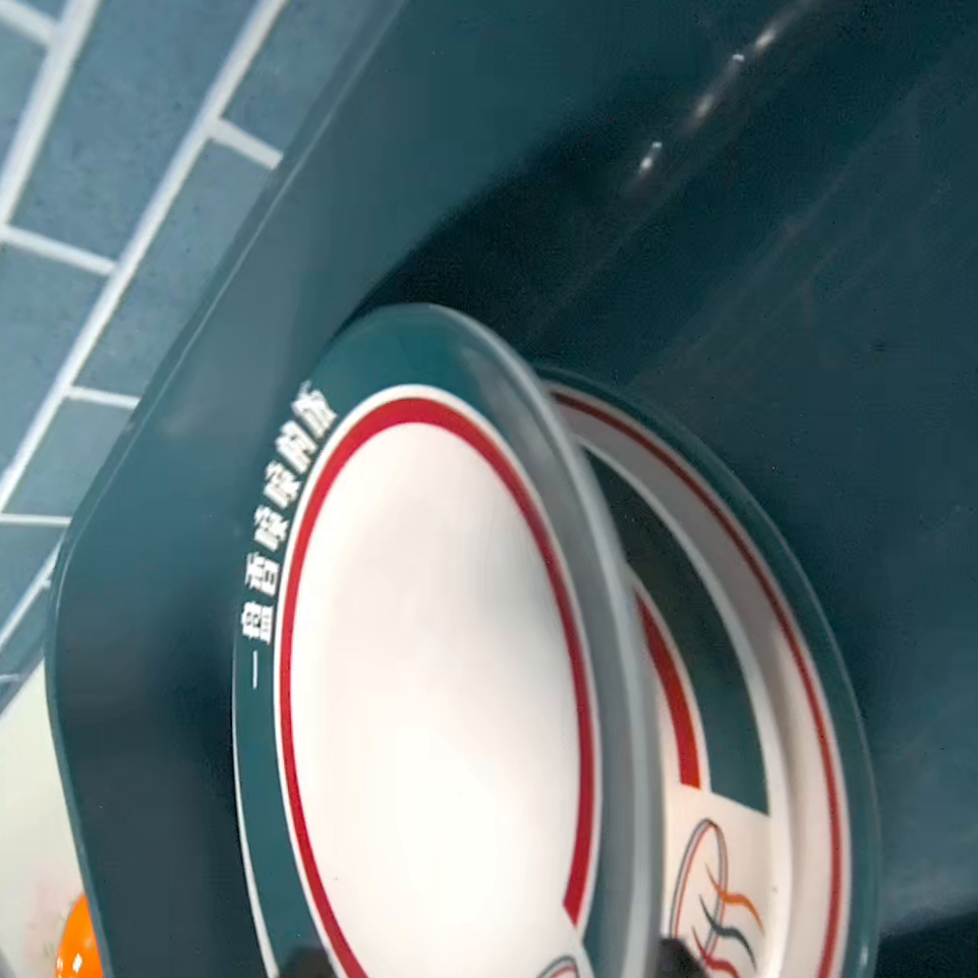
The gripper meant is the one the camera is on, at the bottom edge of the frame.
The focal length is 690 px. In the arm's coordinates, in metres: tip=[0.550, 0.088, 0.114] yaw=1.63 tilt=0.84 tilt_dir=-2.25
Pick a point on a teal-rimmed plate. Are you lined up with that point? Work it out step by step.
Teal-rimmed plate: at (452, 816)
Spot straight below the gripper: (563, 918)
Gap right in the picture ≈ -0.045 m
Gap up in the picture ≈ 0.004 m
Picture right, in the arm's axes = (cos(yaw), sin(yaw)) = (cos(1.63), sin(1.63)) = (-0.059, 0.998)
Picture up, in the arm's axes = (-sin(yaw), cos(yaw)) = (-0.998, -0.059)
Move = gap right * picture right + gap up * picture up = -0.045 * (-0.059, 0.998) + 0.004 * (-0.998, -0.059) = (-0.001, -0.045) m
Target = tip + move = (0.550, 0.088) + (-0.001, -0.045) = (0.549, 0.043) m
Length of the move = sqrt((-0.001)^2 + (-0.045)^2) = 0.045 m
Lined up (within 0.02 m)? 0.045 >= 0.02, so no
